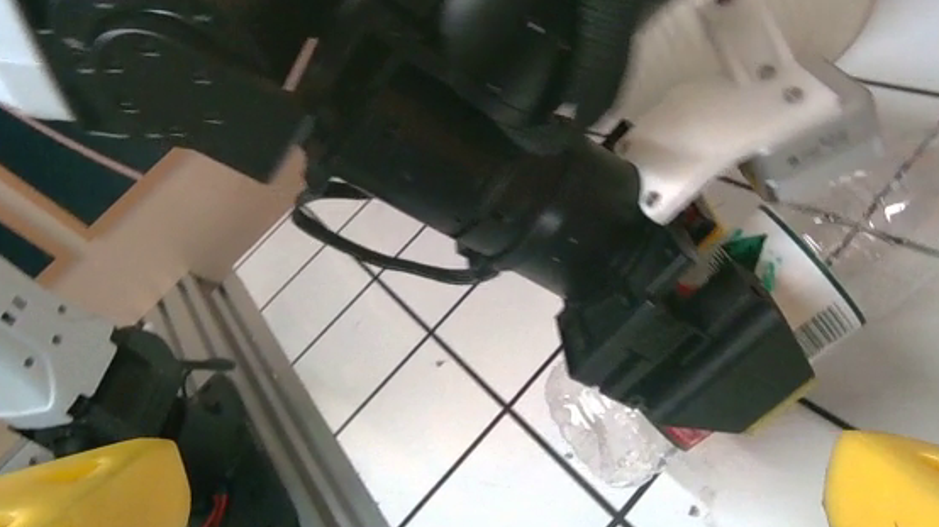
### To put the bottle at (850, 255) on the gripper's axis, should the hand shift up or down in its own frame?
Down.

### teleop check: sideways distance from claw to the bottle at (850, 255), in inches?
Right 7.4in.

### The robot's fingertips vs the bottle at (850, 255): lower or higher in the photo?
Lower.

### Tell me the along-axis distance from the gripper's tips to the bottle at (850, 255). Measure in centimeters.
24.0cm.

